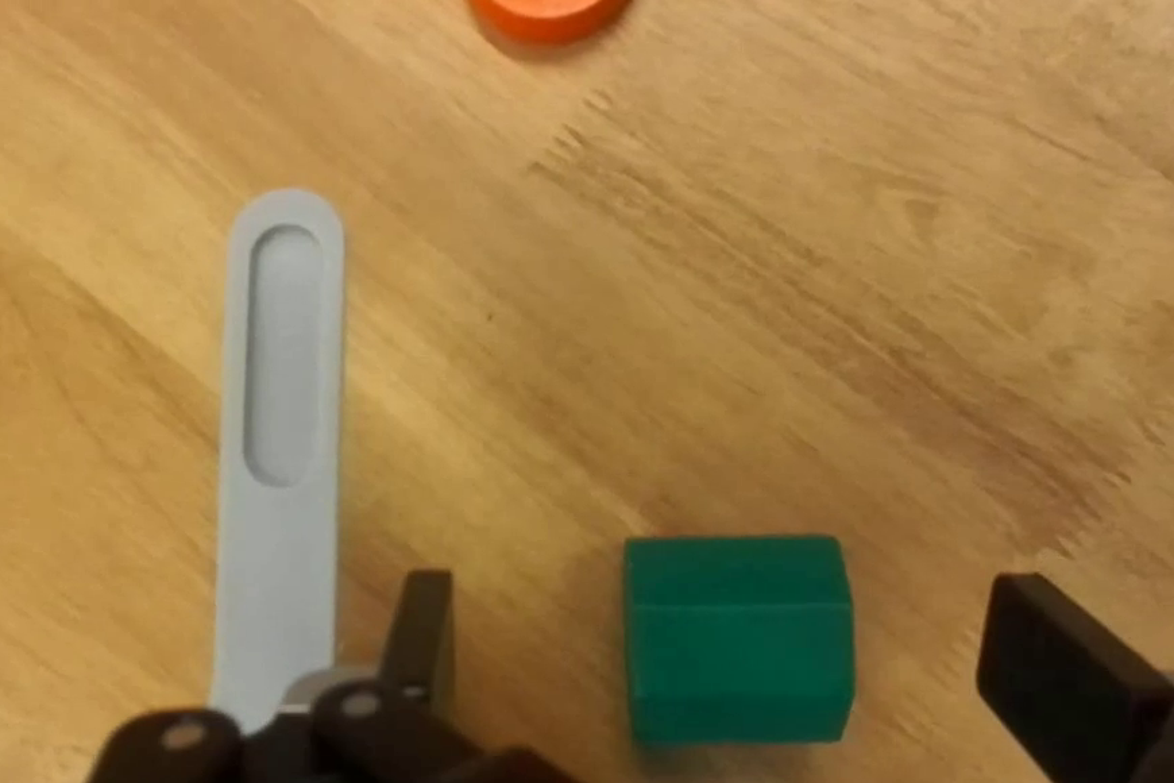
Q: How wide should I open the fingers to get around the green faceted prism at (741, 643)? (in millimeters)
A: 38 millimeters
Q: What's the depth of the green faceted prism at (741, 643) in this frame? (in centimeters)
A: 16.7 centimeters
